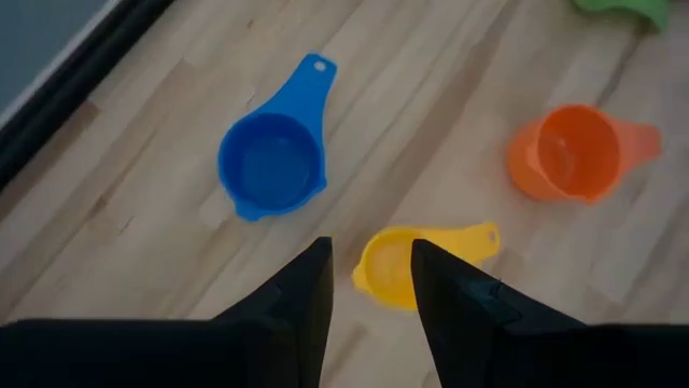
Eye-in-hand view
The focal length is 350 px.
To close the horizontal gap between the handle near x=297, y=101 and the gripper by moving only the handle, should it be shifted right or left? right
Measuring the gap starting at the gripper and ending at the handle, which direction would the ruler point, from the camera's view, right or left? left
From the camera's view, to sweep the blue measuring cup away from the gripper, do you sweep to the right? no
